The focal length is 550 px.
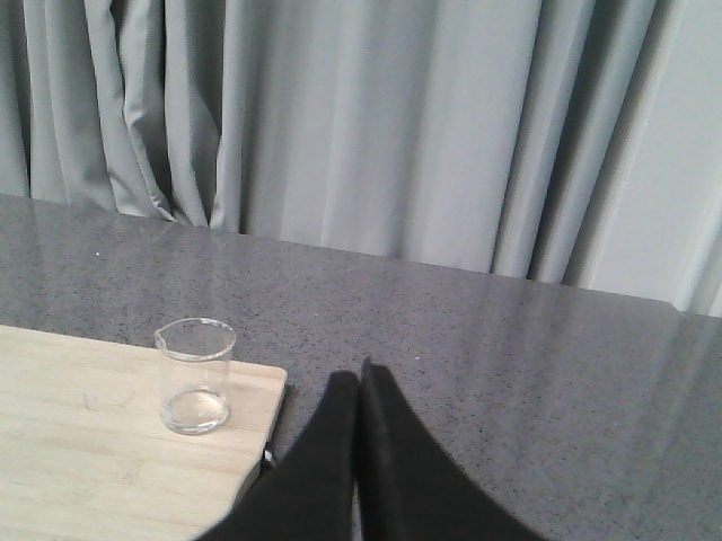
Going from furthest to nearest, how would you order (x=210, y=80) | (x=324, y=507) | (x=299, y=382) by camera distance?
(x=210, y=80), (x=299, y=382), (x=324, y=507)

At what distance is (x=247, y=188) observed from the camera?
749 millimetres

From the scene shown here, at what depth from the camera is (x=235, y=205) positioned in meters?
0.740

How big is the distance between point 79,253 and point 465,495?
65.0 cm

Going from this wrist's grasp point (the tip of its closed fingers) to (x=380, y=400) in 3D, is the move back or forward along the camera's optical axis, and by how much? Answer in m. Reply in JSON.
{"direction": "back", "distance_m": 0.020}

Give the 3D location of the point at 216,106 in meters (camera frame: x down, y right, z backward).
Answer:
(-0.193, -0.189, -0.705)

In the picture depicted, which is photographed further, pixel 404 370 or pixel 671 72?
pixel 671 72

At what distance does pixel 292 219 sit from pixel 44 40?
36.5 centimetres

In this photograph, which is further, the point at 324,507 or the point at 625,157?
the point at 625,157

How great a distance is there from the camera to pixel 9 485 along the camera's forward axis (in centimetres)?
30.6

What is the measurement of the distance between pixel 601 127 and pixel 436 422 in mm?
442

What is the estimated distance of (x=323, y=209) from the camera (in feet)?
2.443

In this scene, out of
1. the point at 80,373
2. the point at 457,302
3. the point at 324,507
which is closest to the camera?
the point at 324,507

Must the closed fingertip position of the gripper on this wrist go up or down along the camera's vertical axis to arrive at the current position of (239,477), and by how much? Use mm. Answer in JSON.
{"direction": "down", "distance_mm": 100}

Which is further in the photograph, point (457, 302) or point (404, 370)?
point (457, 302)

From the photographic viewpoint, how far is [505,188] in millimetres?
713

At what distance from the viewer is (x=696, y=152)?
667mm

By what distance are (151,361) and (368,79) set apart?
414 millimetres

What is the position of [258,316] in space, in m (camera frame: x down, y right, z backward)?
(0.058, -0.106, -0.554)

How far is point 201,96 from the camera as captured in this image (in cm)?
68.7

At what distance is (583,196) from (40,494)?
64.6 centimetres

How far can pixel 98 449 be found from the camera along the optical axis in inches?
13.38

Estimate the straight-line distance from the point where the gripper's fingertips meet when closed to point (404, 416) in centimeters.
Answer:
2.6

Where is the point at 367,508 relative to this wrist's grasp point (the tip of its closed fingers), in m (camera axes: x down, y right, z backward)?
(0.012, 0.000, 0.020)

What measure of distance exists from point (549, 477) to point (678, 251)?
0.449 meters

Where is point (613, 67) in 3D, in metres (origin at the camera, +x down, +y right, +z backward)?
(-0.225, 0.291, -0.654)

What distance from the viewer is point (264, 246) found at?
2.370 ft
